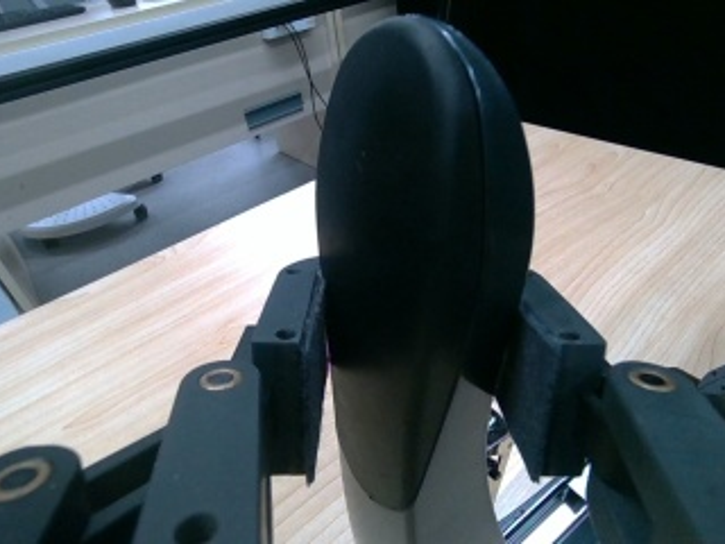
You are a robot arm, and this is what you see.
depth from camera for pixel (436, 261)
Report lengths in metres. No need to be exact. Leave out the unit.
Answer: 0.07
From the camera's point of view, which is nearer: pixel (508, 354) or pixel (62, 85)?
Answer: pixel (508, 354)
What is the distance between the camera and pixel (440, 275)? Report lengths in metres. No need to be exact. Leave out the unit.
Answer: 0.07
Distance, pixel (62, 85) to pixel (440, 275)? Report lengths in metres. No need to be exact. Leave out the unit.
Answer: 1.10
